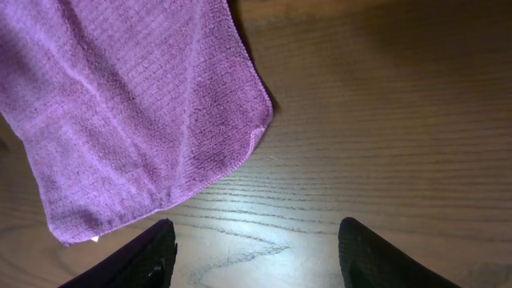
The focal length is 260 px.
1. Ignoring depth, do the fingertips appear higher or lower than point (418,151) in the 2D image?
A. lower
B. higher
A.
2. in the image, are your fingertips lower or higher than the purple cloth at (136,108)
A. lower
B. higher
A.
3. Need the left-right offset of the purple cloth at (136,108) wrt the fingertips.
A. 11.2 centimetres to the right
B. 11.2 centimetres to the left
B.
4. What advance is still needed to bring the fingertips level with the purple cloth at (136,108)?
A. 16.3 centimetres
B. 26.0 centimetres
A.
